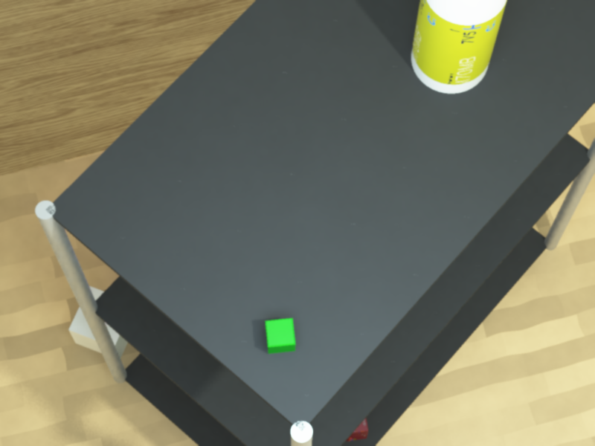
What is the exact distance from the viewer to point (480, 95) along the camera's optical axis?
112.7 cm

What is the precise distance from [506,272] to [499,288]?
0.021 metres

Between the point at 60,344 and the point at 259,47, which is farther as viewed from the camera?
the point at 60,344

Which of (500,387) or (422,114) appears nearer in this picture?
(422,114)

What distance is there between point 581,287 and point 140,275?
68.7 cm

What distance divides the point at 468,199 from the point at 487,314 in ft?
1.682

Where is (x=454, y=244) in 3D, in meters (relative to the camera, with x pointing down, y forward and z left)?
(0.016, 1.084, -0.118)

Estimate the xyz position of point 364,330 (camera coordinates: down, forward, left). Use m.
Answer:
(0.079, 1.061, -0.049)

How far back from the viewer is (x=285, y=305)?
1067 millimetres

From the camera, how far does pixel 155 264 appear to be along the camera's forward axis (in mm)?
1078

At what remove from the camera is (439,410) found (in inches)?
61.36

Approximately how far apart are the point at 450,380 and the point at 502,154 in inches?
20.16

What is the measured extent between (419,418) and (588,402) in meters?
0.184

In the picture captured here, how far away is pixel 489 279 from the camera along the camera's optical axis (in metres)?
1.603

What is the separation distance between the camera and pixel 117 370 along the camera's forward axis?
59.77 inches

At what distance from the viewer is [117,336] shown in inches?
60.30

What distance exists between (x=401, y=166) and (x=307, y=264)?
107mm

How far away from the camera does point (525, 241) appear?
63.73 inches

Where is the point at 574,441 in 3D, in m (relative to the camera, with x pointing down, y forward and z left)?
(0.234, 1.548, -0.296)

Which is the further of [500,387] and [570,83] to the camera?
[500,387]

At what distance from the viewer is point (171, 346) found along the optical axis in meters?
1.316
